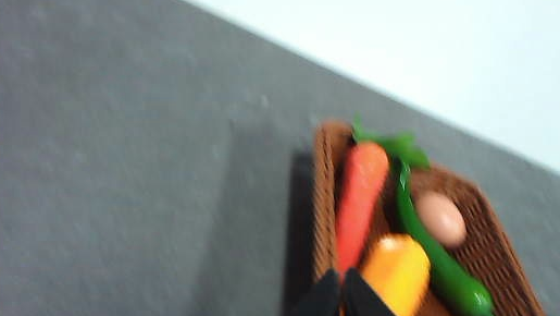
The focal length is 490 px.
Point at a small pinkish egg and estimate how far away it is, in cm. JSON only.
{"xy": [442, 218], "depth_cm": 46.6}
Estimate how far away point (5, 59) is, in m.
0.416
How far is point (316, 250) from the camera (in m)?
0.318
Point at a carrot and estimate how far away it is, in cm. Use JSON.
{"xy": [360, 204], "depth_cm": 40.6}
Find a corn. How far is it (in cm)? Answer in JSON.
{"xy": [395, 276], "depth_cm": 34.0}
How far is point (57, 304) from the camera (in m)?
0.275
